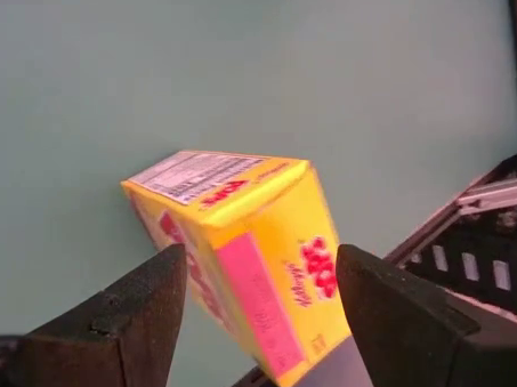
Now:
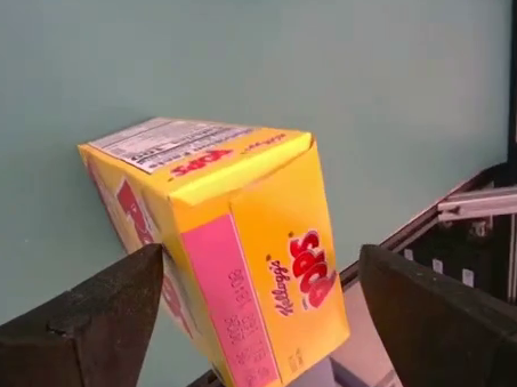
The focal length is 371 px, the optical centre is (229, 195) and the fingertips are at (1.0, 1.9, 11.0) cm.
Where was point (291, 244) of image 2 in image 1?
[301, 249]
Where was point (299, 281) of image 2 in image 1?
[312, 278]
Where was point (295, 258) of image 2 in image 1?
[306, 260]
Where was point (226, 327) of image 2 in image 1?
[256, 319]
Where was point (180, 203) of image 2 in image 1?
[211, 228]
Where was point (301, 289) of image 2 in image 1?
[315, 284]
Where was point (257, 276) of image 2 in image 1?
[276, 277]
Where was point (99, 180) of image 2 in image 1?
[142, 210]
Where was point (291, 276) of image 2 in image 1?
[305, 275]
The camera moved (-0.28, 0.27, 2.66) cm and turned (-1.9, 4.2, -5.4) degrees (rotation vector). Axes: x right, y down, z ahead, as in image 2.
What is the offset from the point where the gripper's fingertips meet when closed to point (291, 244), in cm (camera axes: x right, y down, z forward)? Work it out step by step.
Same point in image 1: (301, 249)
Lens distortion: small
Corrected for the turn = (301, 249) rotated by (1.9, -4.2, 5.4) degrees = (268, 241)
Shift in x = 268 - 291 = -23 px
Pixels from centre = 268 - 229 = 39 px
Depth = (focal length * move right - pixels from centre * move ahead) / shift = (371 * (-0.28) - 39 * 2.66) / (-23) = (-103.88 - 103.74) / (-23) = -207.62 / (-23) = 9.0 cm
Right of the camera = (x - centre x) * depth / focal length = (291 - 229) * 9.0 / 371 = 1.5 cm
Down from the camera = (y - centre y) * depth / focal length = (244 - 195) * 9.0 / 371 = 1.2 cm
From the fingertips = (right, down, depth) - fingertips = (1.5, 1.2, 9.0) - (1.0, 1.9, 11.0) = (0.5, -0.7, -2.0) cm
Would closing now pinch that exact spot? maybe
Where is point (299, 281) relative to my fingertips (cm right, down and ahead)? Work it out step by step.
Same point in image 1: (312, 278)
Lens distortion: small
Corrected for the turn = (312, 278) rotated by (1.9, -4.2, 5.4) degrees = (276, 270)
Shift in x = 276 - 299 = -23 px
Pixels from centre = 276 - 229 = 47 px
Depth = (focal length * move right - pixels from centre * move ahead) / shift = (371 * (-0.28) - 47 * 2.66) / (-23) = (-103.88 - 125.02) / (-23) = -228.9 / (-23) = 10.0 cm
Right of the camera = (x - centre x) * depth / focal length = (299 - 229) * 10.0 / 371 = 1.9 cm
Down from the camera = (y - centre y) * depth / focal length = (281 - 195) * 10.0 / 371 = 2.3 cm
From the fingertips = (right, down, depth) - fingertips = (1.9, 2.3, 10.0) - (1.0, 1.9, 11.0) = (0.9, 0.4, -1.0) cm
Would closing now pinch that exact spot? yes
